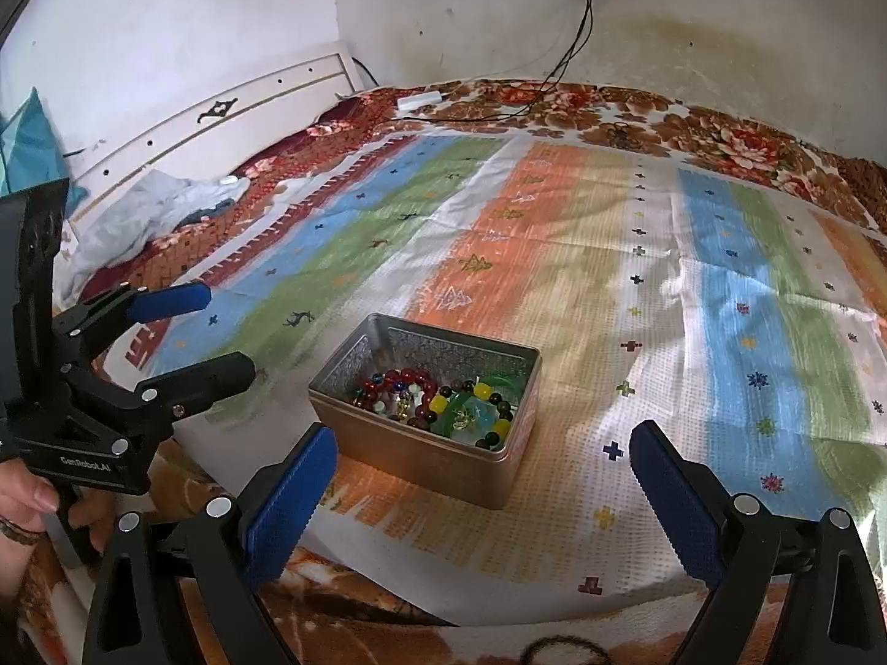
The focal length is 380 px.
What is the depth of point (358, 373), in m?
0.280
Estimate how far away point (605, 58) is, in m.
0.869
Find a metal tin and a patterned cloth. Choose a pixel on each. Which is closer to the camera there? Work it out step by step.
Metal tin: pixel (472, 475), depth: about 20.9 cm
Patterned cloth: pixel (768, 327), depth: about 34.8 cm
Compare the depths: 20.9 < 34.8
Answer: metal tin
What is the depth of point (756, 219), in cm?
52.9
